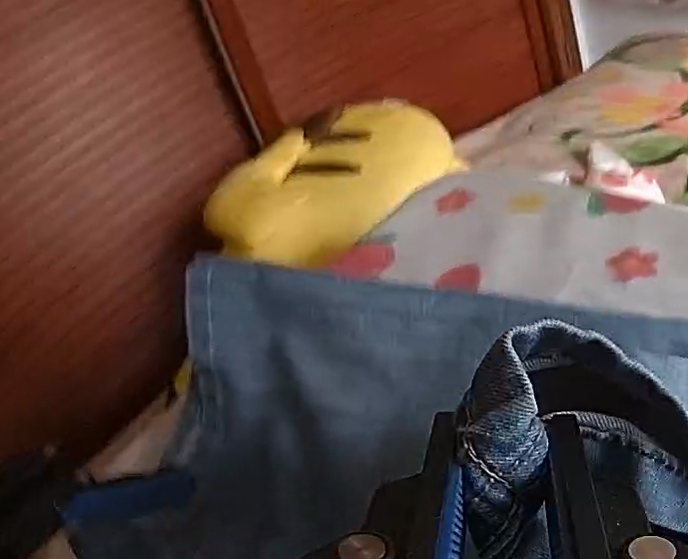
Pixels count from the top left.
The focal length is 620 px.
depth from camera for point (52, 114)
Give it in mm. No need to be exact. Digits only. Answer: 729
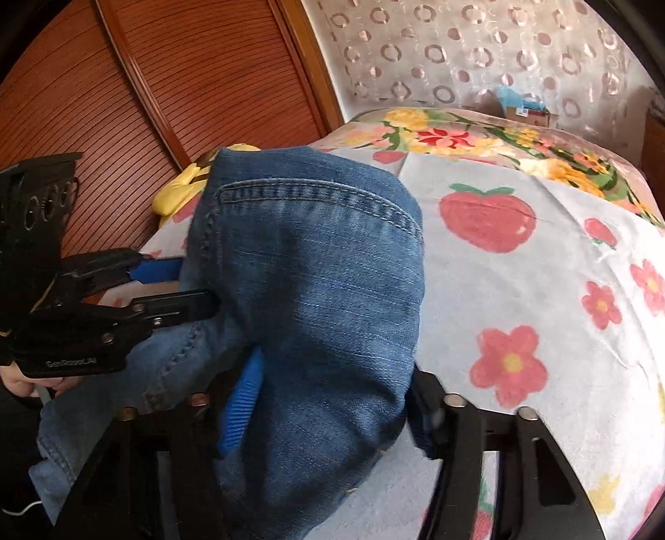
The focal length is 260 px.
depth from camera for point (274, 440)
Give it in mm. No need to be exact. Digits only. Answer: 92
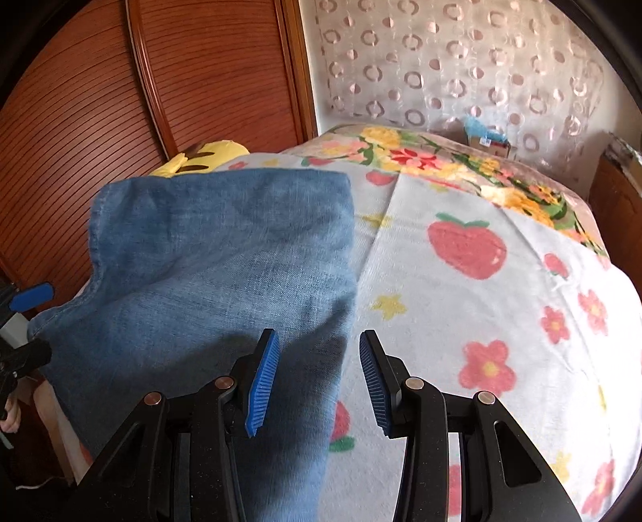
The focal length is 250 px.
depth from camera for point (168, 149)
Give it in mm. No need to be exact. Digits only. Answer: 619
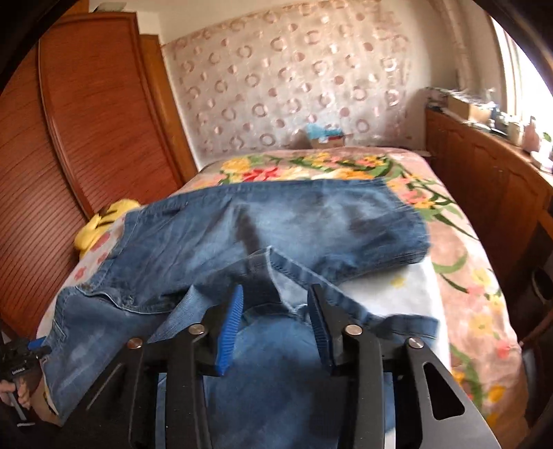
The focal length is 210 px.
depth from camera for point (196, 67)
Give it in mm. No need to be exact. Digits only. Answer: 1556
